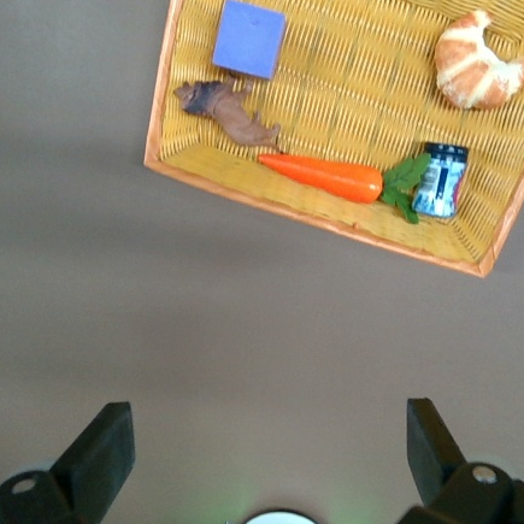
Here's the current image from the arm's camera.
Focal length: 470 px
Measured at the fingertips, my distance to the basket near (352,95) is 0.421 metres.
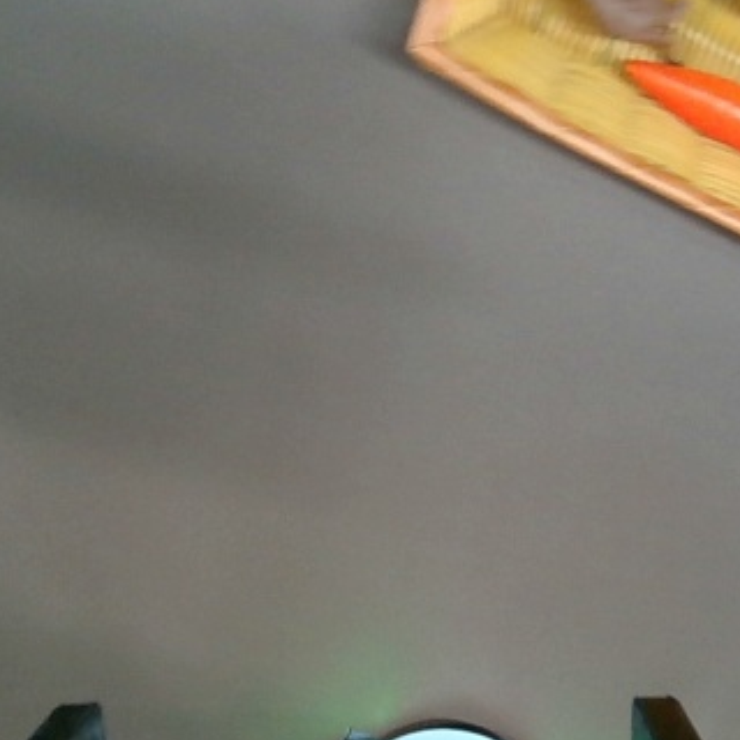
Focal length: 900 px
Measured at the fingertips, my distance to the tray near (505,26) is 0.388 metres.
